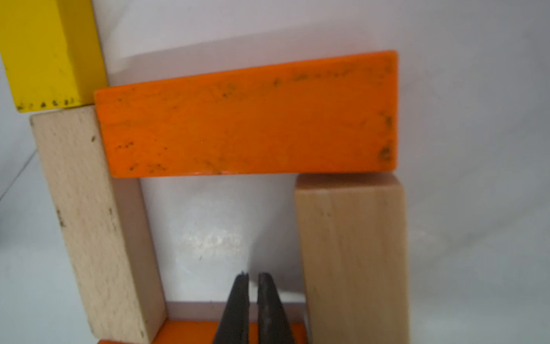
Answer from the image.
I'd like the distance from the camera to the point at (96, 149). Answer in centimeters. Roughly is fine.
8 centimeters

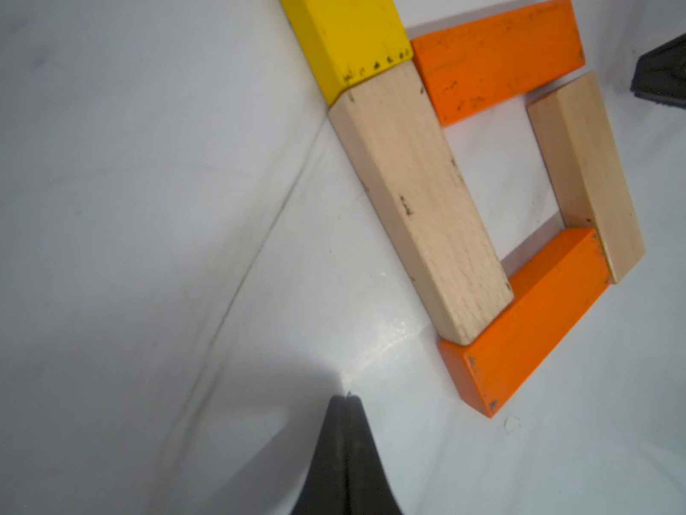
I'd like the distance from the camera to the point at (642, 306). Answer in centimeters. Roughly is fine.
17 centimeters

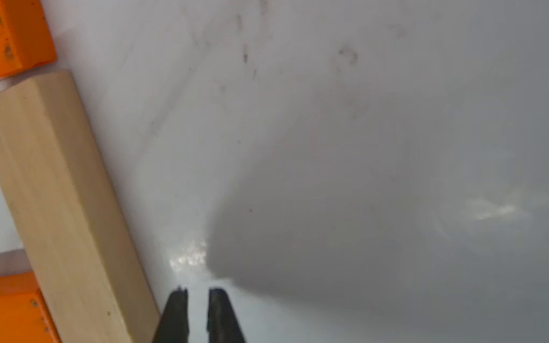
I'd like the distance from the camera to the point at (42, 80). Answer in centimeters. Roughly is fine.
8 centimeters

